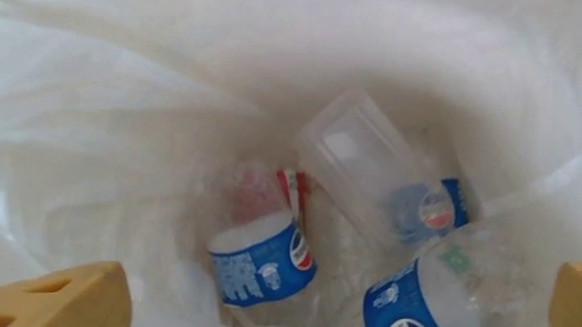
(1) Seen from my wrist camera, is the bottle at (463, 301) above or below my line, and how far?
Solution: Down 15.0 centimeters.
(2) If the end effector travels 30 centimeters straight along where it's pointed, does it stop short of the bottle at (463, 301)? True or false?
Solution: False.
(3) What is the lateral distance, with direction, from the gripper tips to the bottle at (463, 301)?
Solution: Right 6.5 centimeters.
